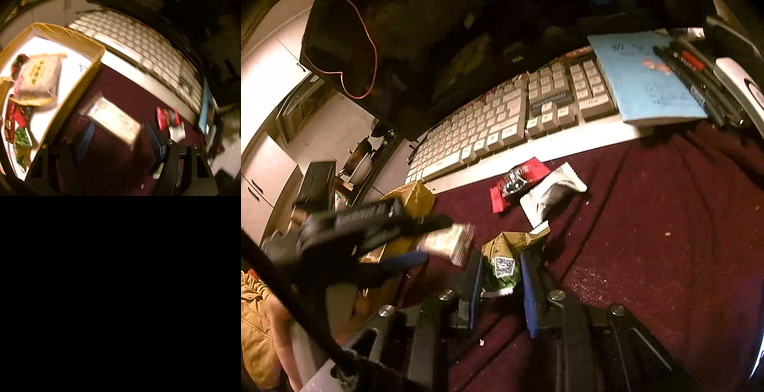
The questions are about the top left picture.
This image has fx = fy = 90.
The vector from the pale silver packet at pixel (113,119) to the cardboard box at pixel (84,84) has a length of 5.9 centimetres.
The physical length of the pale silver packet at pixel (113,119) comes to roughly 7.6 centimetres.
